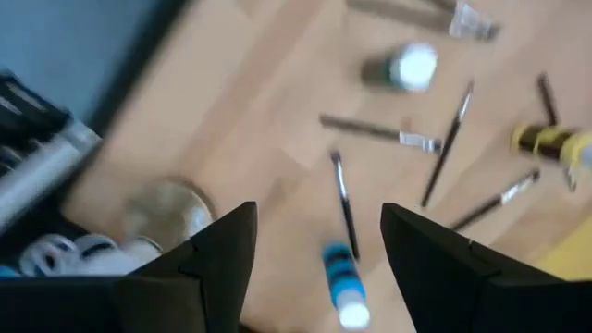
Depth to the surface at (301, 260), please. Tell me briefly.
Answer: The surface at (301, 260) sits 14.1 inches from the camera.
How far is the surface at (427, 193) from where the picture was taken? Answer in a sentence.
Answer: The surface at (427, 193) appears at a camera distance of 13.4 inches.
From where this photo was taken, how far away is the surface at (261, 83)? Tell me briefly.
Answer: The depth at the surface at (261, 83) is 12.0 inches.
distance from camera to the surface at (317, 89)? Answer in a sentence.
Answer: Measured from the camera, the surface at (317, 89) is 12.1 inches away.
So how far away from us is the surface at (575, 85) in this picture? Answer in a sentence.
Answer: The distance between the lens and the surface at (575, 85) is 12.3 inches.
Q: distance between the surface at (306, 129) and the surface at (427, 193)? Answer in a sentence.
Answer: The distance from the surface at (306, 129) to the surface at (427, 193) is 6.2 inches.
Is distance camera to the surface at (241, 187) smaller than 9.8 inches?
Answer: No.
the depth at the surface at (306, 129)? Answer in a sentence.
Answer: The range from the camera to the surface at (306, 129) is 12.5 inches.
